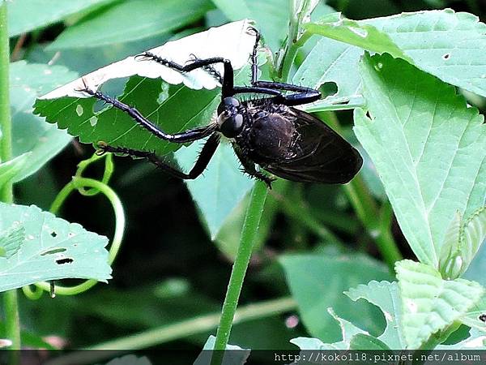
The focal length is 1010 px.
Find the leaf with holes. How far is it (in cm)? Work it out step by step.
Pixel: (151, 94)
Edges: (62, 128), (252, 49)
Apparent size = sqrt((252 - 62)^2 + (128 - 49)^2) = 206 px
Real size ≈ 2.7 cm
Depth = focal length * real size / apparent size = 1010 * 2.7 / 206 = 13.2 cm
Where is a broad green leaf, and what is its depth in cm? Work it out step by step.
Pixel: (30, 122)
Edges: (31, 173), (36, 64)
Apparent size = sqrt((36 - 31)^2 + (173 - 64)^2) = 109 px
Real size ≈ 1.8 cm
Depth = focal length * real size / apparent size = 1010 * 1.8 / 109 = 16.7 cm
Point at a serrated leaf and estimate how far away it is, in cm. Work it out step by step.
Pixel: (177, 53)
Edges: (41, 97), (253, 39)
Apparent size = sqrt((253 - 41)^2 + (97 - 39)^2) = 220 px
Real size ≈ 2.8 cm
Depth = focal length * real size / apparent size = 1010 * 2.8 / 220 = 12.9 cm
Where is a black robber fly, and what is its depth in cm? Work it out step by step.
Pixel: (254, 130)
Edges: (82, 91), (359, 154)
Apparent size = sqrt((359 - 82)^2 + (154 - 91)^2) = 284 px
Real size ≈ 4.2 cm
Depth = focal length * real size / apparent size = 1010 * 4.2 / 284 = 14.9 cm
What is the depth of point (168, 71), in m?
0.12
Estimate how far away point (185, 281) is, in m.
0.23
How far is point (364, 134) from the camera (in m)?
0.12
